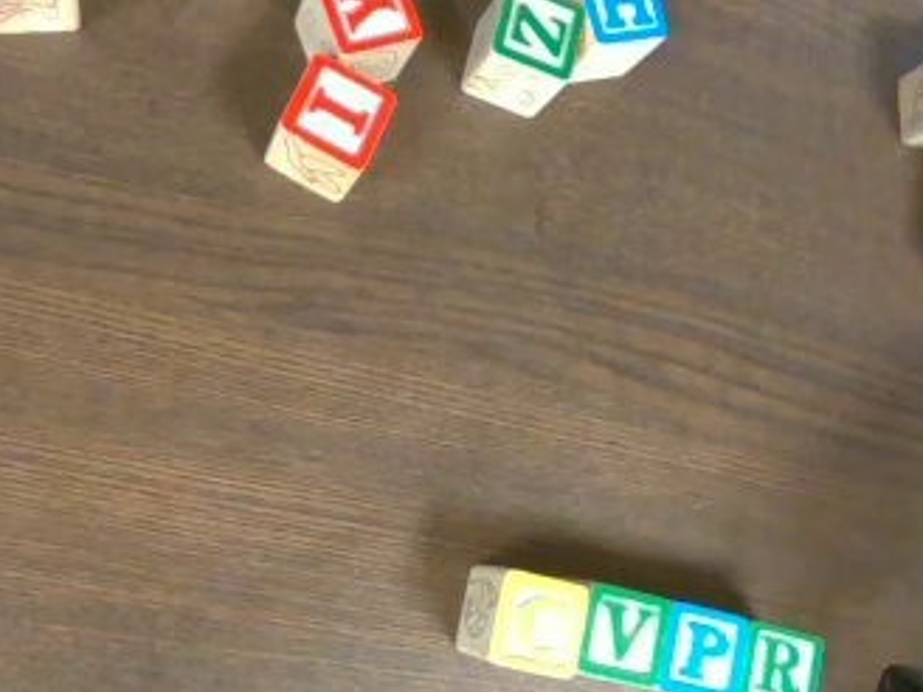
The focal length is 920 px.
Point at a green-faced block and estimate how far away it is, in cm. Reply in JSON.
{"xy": [626, 617], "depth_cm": 29.6}
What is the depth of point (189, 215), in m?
0.306
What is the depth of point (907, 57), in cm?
39.1
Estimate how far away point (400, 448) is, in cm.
31.5
